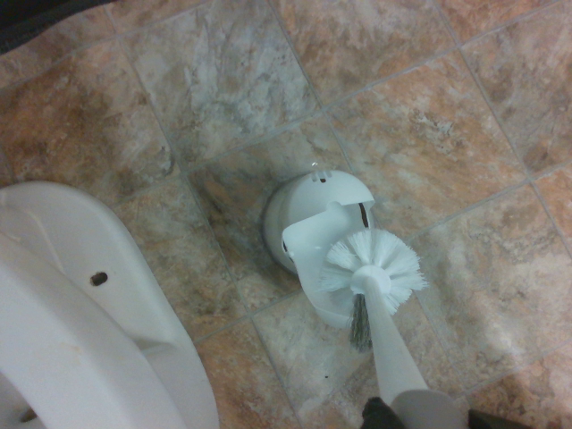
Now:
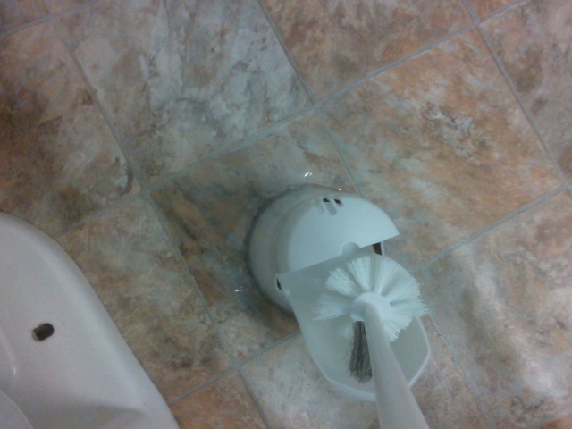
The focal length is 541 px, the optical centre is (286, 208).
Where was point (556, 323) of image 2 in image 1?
[517, 292]
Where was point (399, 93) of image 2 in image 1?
[392, 101]
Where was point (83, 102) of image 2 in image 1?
[139, 102]
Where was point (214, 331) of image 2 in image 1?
[232, 286]
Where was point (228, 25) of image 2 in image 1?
[255, 45]
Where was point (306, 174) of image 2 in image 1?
[312, 164]
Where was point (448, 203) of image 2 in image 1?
[428, 191]
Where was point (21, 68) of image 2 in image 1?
[93, 74]
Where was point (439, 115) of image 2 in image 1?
[424, 119]
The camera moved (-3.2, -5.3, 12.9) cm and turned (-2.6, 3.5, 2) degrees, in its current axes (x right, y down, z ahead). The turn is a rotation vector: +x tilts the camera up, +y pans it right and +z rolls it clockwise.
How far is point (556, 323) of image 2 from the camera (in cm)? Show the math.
Same point in image 1: (517, 292)
Lens distortion: small
With the camera's turn undone = (517, 292) rotated by (2.6, -3.5, -2) degrees = (480, 258)
Shift in x = 480 − 556 = -76 px
Pixels from centre = 480 − 286 = 194 px
Depth = (focal length × move right − pixels from centre × move ahead) / shift = (541 × (-3.2) − 194 × 12.9) / (-76) = (-1731.2 − 2502.6) / (-76) = -4233.8 / (-76) = 55.7 cm
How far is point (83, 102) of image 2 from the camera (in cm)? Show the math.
Same point in image 1: (139, 102)
Lens distortion: small
With the camera's turn undone = (139, 102) rotated by (2.6, -3.5, -2) degrees = (97, 80)
Shift in y = 80 − 102 = -22 px
Pixels from centre = 80 − 208 = -128 px
Depth = (focal length × move down − pixels from centre × move ahead) / shift = (541 × (-5.3) − (-128) × 12.9) / (-22) = (-2867.3 − (-1651.2)) / (-22) = -1216.1 / (-22) = 55.3 cm
